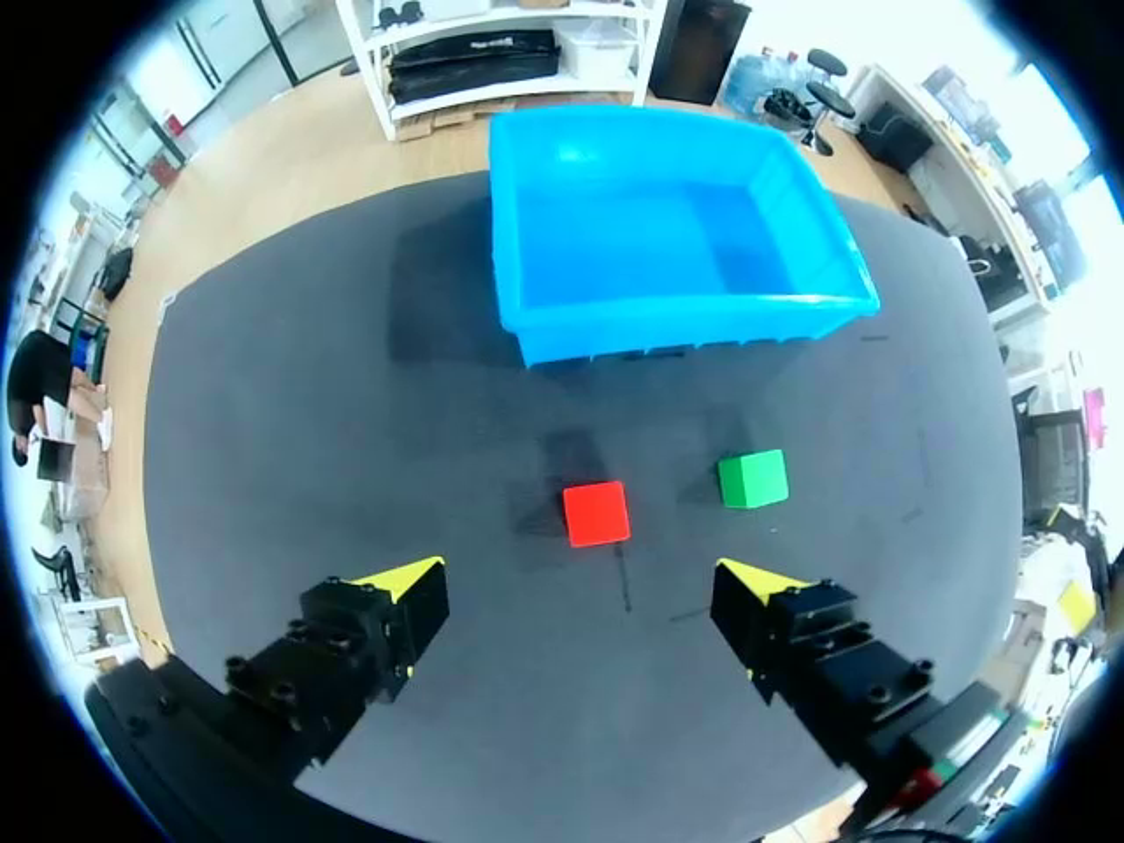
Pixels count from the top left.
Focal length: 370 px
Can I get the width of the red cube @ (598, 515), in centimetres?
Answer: 3.1 centimetres
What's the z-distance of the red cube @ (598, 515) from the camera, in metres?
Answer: 0.177 metres
